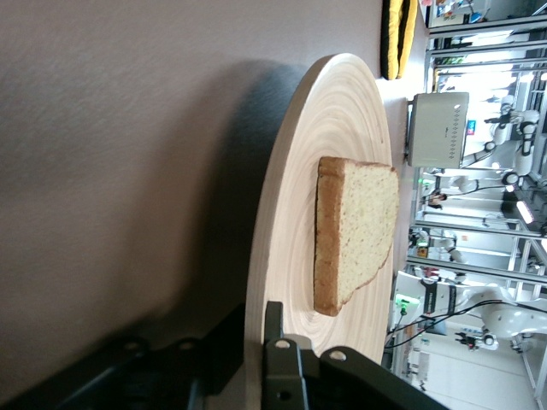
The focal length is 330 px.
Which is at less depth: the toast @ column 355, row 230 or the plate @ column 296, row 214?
plate
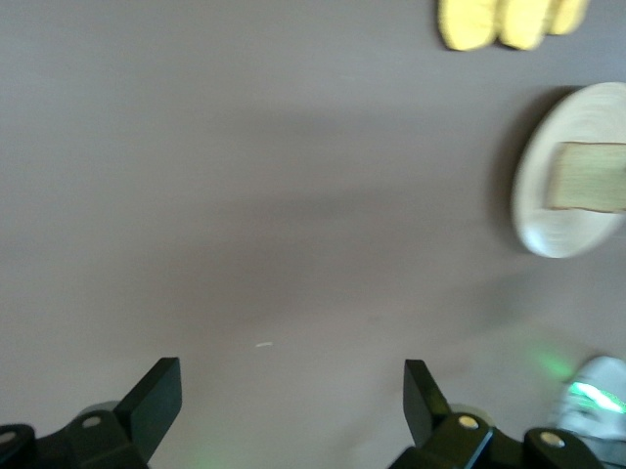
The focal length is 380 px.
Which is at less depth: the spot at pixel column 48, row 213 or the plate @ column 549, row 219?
spot at pixel column 48, row 213
